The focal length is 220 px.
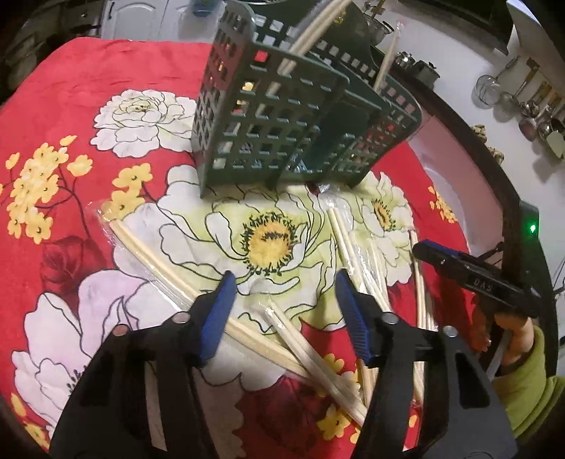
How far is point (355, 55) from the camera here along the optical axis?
15.0 cm

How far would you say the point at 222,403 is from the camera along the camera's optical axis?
80 mm

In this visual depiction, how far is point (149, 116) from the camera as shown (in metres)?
0.152

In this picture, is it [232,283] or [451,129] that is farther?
[451,129]

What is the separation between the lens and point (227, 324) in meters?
0.105

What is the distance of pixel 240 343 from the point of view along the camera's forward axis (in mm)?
102

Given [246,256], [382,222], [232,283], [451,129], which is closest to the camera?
[232,283]

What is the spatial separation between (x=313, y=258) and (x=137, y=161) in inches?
5.78

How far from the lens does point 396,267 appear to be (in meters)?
0.192

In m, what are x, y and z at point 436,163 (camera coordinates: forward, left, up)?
(0.427, -0.387, 0.153)

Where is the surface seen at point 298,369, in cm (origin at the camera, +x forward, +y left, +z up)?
(10.6, -0.9, -8.4)

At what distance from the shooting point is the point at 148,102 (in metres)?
0.160

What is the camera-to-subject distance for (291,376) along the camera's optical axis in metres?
0.102

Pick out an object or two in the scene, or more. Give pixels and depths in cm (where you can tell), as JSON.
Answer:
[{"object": "green slotted holder", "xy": [282, 117], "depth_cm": 11.8}, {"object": "floral cloth", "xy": [105, 71]}]

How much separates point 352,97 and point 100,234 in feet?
0.572

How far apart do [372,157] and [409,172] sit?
0.618ft

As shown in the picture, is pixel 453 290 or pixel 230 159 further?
pixel 453 290
